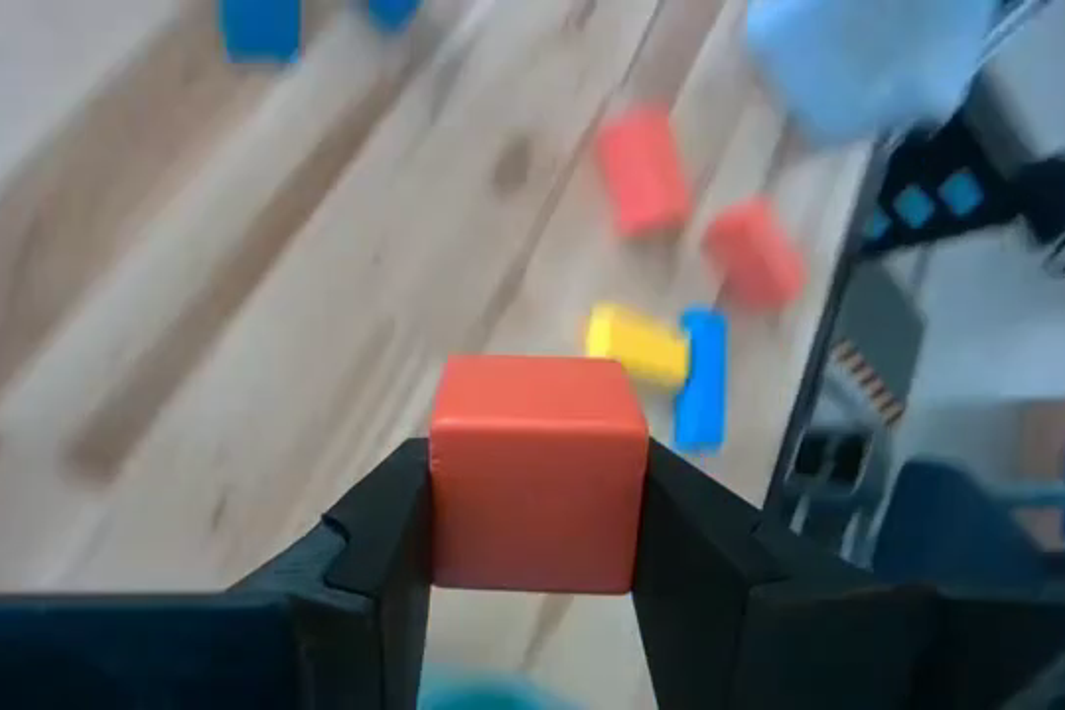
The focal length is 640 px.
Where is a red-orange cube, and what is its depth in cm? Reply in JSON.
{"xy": [539, 426], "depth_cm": 8.9}
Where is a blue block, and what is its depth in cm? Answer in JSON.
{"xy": [703, 397], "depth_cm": 35.6}
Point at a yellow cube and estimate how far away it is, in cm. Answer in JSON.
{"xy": [632, 338], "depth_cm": 33.5}
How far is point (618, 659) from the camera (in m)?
0.332
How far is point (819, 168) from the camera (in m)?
0.474
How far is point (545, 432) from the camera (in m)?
0.088
